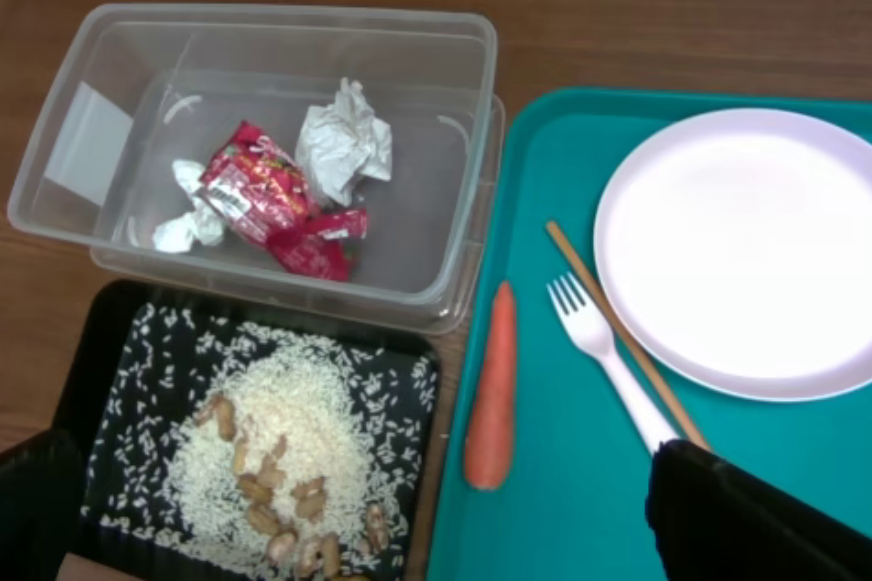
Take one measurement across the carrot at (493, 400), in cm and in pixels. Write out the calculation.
Actual span ≈ 12.9 cm
Opposite edges: (486, 488), (503, 283)
Apparent span = √((503 − 486)² + (488 − 283)²) = 206 px
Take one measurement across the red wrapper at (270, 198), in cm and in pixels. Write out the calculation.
Actual span ≈ 12.3 cm
Opposite edges: (216, 155), (351, 263)
Apparent span = √((351 − 216)² + (263 − 155)²) = 173 px
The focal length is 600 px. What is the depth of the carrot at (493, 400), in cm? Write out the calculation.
Depth = focal length × actual span ÷ apparent span = 600 × 12.9 ÷ 206 = 37.6 cm
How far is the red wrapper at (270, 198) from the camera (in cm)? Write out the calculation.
Depth = focal length × actual span ÷ apparent span = 600 × 12.3 ÷ 173 = 42.7 cm
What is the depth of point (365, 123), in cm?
41.6
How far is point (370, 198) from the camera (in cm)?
45.3
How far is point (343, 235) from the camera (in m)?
0.390
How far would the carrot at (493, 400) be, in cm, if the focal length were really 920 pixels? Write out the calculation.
Depth = focal length × actual span ÷ apparent span = 920 × 12.9 ÷ 206 = 57.6 cm
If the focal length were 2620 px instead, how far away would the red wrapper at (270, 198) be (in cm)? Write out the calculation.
Depth = focal length × actual span ÷ apparent span = 2620 × 12.3 ÷ 173 = 186.3 cm
